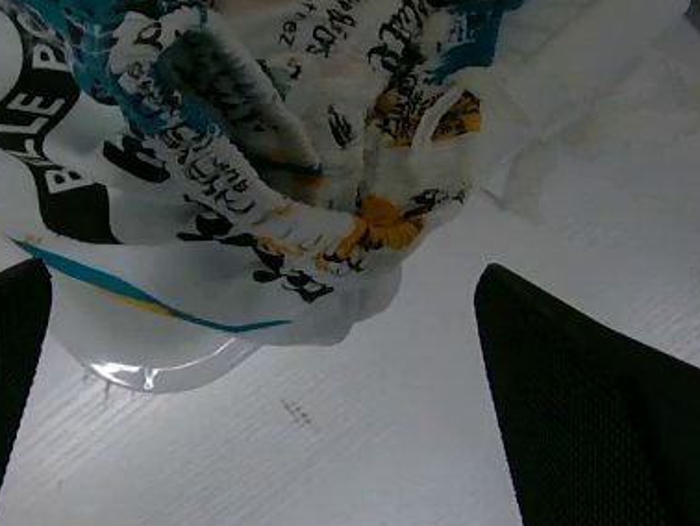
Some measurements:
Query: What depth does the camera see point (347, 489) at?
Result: ~0.342 metres.
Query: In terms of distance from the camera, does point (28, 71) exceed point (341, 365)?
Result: No.
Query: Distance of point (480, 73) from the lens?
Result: ~0.222 metres.
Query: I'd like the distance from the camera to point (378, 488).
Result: ~0.341 metres.
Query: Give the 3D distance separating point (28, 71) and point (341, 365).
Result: ~0.201 metres.
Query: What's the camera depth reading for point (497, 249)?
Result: ~0.317 metres.
